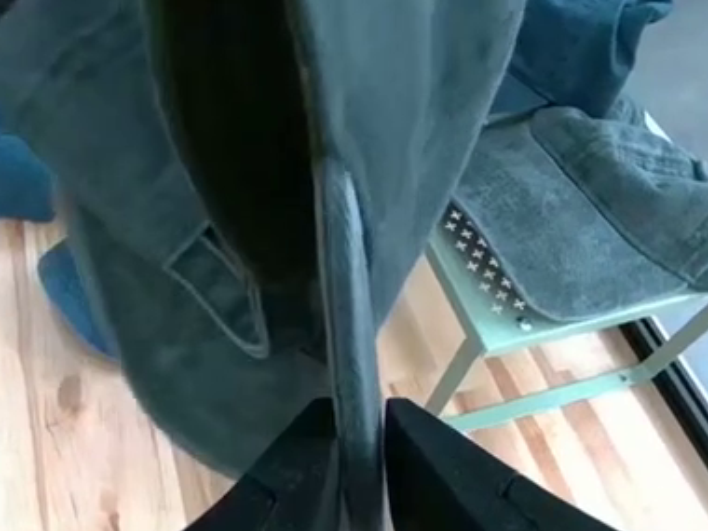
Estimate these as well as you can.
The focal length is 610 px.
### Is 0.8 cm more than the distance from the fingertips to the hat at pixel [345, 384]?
Nope.

